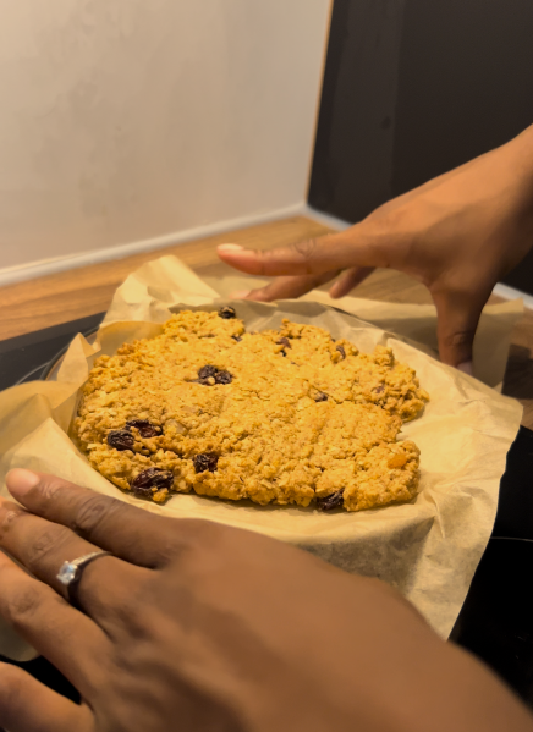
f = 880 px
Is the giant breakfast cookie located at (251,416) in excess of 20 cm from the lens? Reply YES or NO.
YES
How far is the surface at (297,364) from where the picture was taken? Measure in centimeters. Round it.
~50 cm
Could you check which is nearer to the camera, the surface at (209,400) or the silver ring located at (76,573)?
the silver ring located at (76,573)
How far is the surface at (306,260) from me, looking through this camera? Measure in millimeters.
~543 mm
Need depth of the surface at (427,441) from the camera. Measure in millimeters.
~455 mm
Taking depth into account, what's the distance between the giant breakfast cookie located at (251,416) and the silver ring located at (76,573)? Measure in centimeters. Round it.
~16 cm
